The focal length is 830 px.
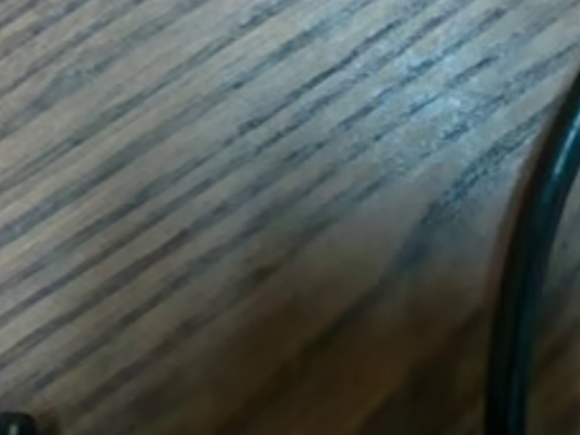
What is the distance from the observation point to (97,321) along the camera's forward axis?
109mm

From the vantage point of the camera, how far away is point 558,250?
0.102 metres

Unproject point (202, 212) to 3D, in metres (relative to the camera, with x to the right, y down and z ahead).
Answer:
(-0.010, -0.001, 0.108)

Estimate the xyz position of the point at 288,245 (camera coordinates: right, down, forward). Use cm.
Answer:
(0.0, 0.3, 10.6)

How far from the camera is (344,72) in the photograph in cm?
10.7

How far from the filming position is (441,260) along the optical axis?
10.4 cm

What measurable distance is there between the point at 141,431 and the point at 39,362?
15 millimetres

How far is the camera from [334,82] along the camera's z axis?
107 millimetres

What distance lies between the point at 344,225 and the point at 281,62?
22 millimetres

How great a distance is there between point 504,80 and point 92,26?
53 millimetres

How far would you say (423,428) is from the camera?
0.103 metres

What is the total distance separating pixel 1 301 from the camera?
11.1 cm

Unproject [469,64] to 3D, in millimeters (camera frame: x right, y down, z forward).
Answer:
(23, -20, 104)

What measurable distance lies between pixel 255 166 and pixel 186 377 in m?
0.027

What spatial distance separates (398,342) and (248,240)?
0.074 ft

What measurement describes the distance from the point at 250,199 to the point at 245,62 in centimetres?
1.8

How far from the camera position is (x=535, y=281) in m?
0.102

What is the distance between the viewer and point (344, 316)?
10.5 centimetres
